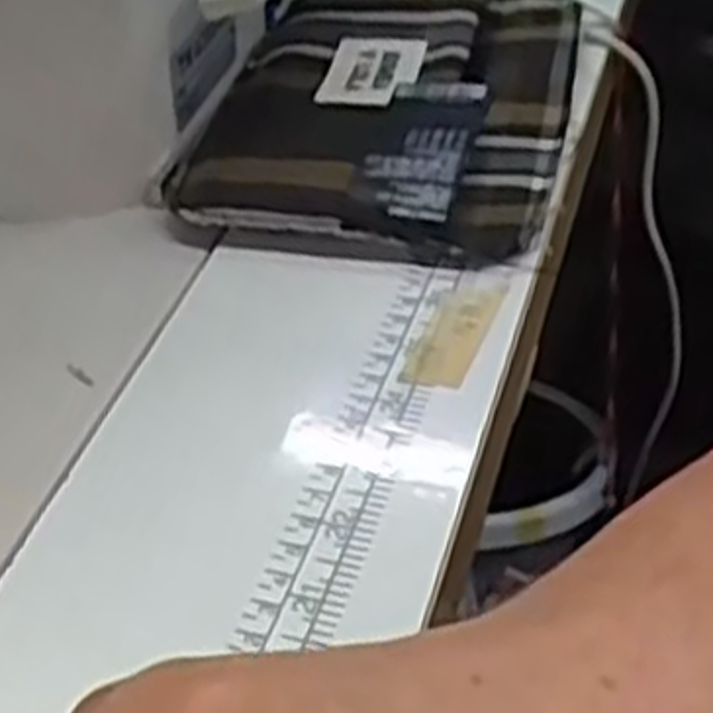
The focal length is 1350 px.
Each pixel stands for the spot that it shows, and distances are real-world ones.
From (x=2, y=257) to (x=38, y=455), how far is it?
10.2cm

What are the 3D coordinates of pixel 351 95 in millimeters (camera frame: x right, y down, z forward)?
(-2, -97, 501)

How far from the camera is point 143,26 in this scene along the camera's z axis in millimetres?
448

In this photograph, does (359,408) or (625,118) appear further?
(625,118)

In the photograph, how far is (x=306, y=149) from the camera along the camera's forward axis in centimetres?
46.8

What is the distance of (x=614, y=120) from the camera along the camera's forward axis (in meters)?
0.613

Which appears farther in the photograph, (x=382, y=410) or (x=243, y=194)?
(x=243, y=194)

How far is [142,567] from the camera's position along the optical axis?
1.195ft

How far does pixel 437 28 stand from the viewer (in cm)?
53.3

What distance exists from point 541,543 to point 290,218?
51.5 cm

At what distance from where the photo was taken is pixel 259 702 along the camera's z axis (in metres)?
0.152

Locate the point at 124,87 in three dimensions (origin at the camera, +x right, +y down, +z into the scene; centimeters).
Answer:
(-7.8, -9.1, 45.3)

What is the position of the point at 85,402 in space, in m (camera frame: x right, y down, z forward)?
(-0.078, 0.013, 0.391)

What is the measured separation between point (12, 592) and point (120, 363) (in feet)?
0.293

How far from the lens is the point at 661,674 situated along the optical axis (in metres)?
0.171

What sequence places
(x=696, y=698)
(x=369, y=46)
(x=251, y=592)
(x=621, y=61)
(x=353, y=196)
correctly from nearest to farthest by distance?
(x=696, y=698), (x=251, y=592), (x=353, y=196), (x=369, y=46), (x=621, y=61)

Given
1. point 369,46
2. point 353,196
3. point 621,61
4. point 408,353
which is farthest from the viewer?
point 621,61

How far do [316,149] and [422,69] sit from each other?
0.231 feet

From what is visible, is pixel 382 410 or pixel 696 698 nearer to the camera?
pixel 696 698

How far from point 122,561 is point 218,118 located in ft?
0.665

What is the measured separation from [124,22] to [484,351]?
0.163 metres

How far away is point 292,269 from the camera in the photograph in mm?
442

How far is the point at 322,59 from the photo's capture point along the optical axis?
20.85 inches
